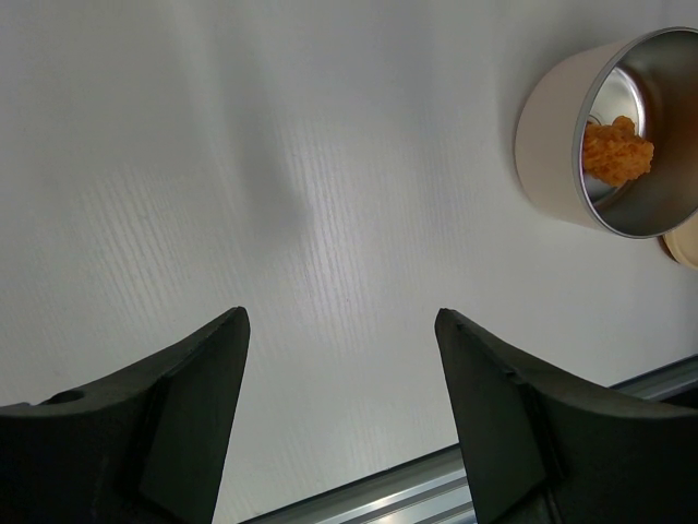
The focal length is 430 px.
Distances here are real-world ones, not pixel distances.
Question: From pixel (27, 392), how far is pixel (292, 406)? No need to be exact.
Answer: 6 in

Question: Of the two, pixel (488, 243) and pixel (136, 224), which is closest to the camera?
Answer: pixel (136, 224)

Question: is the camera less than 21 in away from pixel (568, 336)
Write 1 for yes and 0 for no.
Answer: 1

